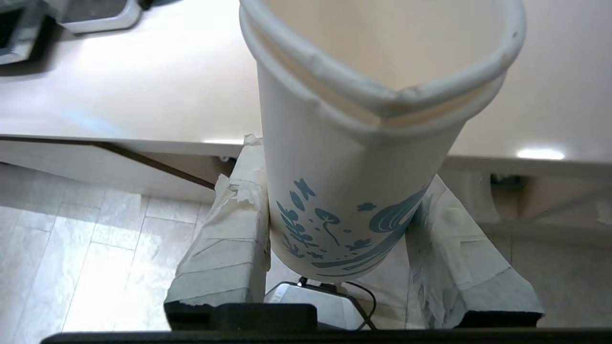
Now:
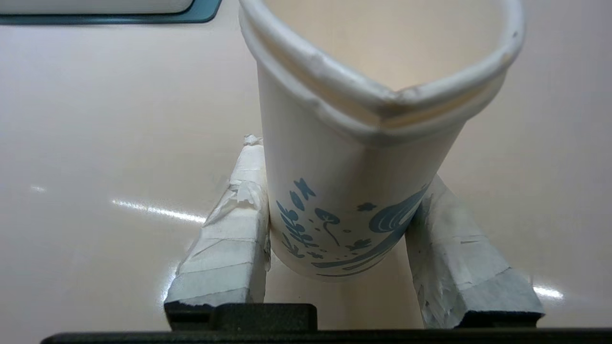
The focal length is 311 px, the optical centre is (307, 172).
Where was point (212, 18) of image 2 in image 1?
out of view
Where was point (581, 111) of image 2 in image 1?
out of view
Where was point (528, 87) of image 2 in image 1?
out of view
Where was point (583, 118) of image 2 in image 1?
out of view
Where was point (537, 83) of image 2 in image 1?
out of view
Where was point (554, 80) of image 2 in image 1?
out of view
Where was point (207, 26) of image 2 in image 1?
out of view
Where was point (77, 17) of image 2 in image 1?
out of view
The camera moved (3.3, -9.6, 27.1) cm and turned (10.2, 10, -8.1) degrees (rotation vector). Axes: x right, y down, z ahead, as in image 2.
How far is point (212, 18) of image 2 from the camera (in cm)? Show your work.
Match in image 1: out of view, so can't triangulate
Depth ~ 27.3 cm
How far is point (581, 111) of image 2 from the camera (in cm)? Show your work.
Match in image 1: out of view, so can't triangulate
Depth ~ 18.5 cm
